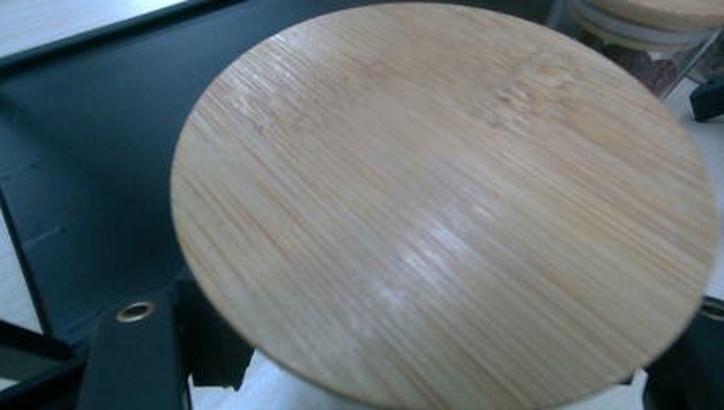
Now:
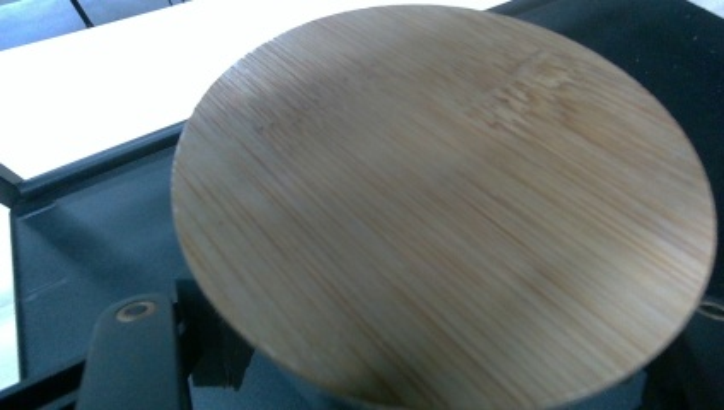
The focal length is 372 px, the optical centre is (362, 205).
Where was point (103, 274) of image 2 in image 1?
[41, 121]
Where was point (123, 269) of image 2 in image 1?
[57, 117]
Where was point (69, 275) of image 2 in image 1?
[14, 124]
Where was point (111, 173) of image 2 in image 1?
[40, 67]
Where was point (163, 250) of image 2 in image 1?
[87, 104]
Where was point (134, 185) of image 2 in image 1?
[60, 73]
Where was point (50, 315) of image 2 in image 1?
[2, 144]
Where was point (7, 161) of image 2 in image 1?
out of view
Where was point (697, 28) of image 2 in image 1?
out of view
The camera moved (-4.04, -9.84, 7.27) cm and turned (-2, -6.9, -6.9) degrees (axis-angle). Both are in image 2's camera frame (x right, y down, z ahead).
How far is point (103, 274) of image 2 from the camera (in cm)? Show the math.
In image 1: (41, 121)
Lens distortion: small
Corrected for the turn = (41, 121) rotated by (2, 6.9, 6.9) degrees = (121, 83)
Disparity in y = 83 − 274 = -191 px
Pixels from centre = 83 − 205 = -122 px
Depth = (focal length × move down − pixels from centre × move ahead) / disparity = (372 × (-9.84) − (-122) × 7.27) / (-191) = (-3660.48 − (-886.94)) / (-191) = -2773.54 / (-191) = 14.5 cm
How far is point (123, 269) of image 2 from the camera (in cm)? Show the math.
In image 1: (57, 117)
Lens distortion: small
Corrected for the turn = (57, 117) rotated by (2, 6.9, 6.9) degrees = (135, 80)
Disparity in y = 80 − 269 = -189 px
Pixels from centre = 80 − 205 = -125 px
Depth = (focal length × move down − pixels from centre × move ahead) / disparity = (372 × (-9.84) − (-125) × 7.27) / (-189) = (-3660.48 − (-908.75)) / (-189) = -2751.73 / (-189) = 14.6 cm
